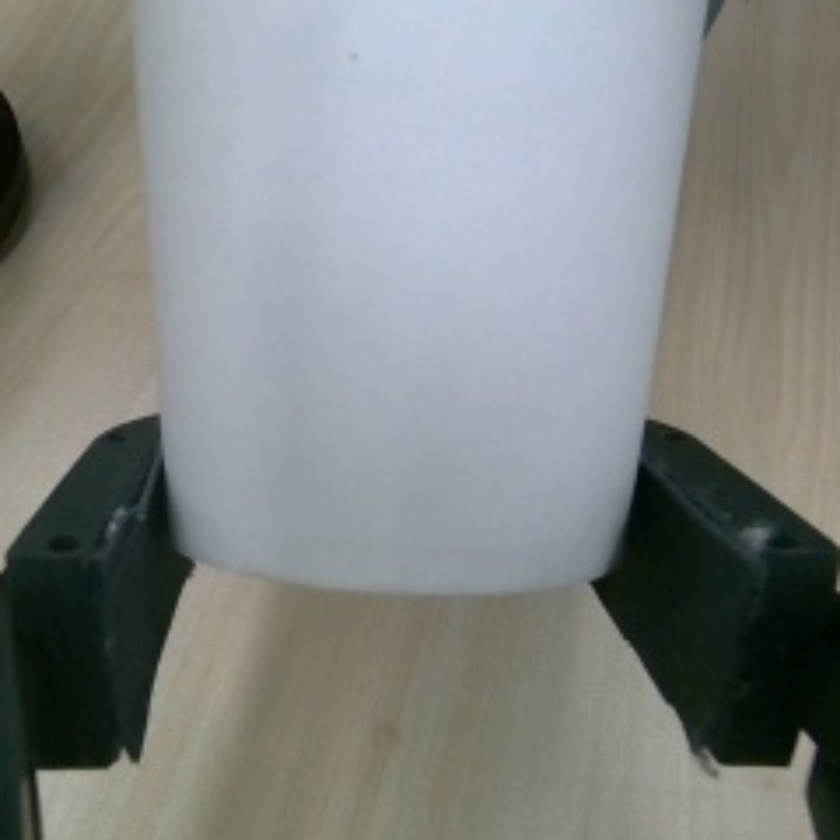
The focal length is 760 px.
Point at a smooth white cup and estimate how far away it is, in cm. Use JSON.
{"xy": [414, 155], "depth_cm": 6.1}
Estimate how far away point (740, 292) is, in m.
0.231
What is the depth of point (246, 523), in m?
0.073
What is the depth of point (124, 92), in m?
0.240
